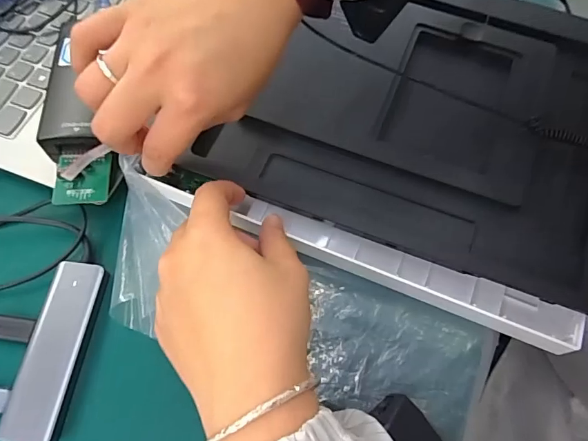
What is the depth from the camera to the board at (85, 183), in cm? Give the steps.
Opposite edges: (55, 180), (111, 180)
True size across the view ≈ 3.5 cm
Size in pixels = 111 - 55 = 56 px
Focal length ≈ 430 px
Depth = focal length * true size / size in pixels = 430 * 3.5 / 56 = 26.9 cm
